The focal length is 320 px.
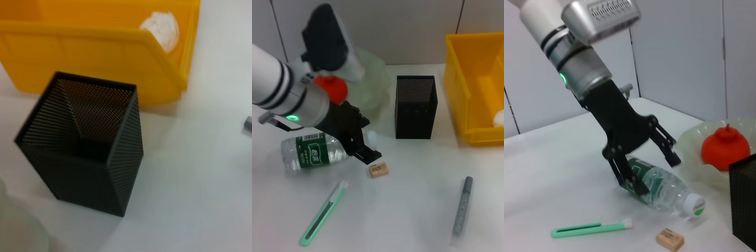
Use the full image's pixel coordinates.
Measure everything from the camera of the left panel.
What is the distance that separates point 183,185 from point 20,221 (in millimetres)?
151

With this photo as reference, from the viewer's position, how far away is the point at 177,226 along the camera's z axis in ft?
0.94

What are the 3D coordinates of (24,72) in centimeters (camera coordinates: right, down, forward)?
(-11.4, -6.0, 36.1)

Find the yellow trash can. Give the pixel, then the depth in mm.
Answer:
[89,47], 302 mm

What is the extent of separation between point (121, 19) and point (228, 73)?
151mm

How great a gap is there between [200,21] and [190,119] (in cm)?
17.1

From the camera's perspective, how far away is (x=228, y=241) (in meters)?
0.27

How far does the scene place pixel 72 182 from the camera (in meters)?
0.26

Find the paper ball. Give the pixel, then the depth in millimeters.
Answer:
(160, 29), 367 millimeters

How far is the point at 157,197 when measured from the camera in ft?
1.00

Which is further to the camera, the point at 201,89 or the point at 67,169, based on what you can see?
the point at 201,89

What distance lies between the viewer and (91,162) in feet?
0.70

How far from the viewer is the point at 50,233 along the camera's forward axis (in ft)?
0.97

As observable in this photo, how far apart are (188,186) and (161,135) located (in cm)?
6.4

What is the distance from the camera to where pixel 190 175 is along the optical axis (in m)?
0.31

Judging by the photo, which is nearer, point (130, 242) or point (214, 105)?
point (130, 242)

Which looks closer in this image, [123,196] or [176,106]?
[123,196]

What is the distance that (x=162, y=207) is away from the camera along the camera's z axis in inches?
11.72

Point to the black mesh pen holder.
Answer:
[83,142]

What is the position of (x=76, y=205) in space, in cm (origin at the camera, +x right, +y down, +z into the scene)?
(-4.7, 7.6, 30.8)
